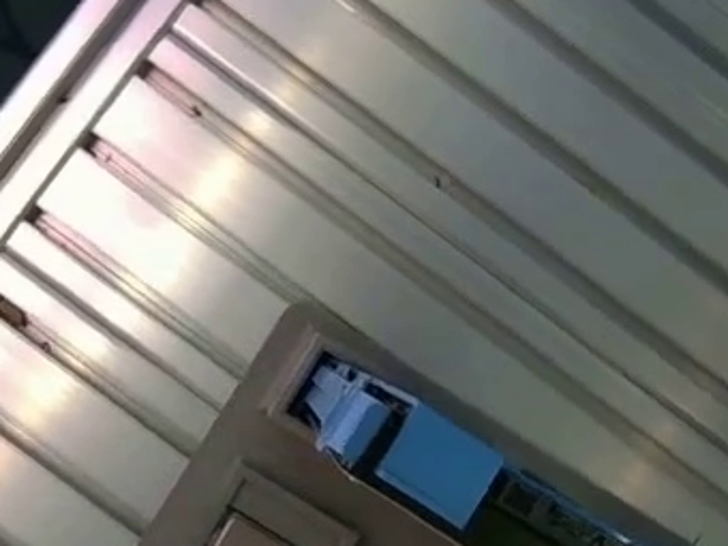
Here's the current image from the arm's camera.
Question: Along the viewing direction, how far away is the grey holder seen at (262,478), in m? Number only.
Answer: 0.347

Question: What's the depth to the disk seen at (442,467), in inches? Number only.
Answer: 8.2

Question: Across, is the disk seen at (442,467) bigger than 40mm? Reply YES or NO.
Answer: NO

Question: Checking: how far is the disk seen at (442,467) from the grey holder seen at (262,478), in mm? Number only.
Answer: 149

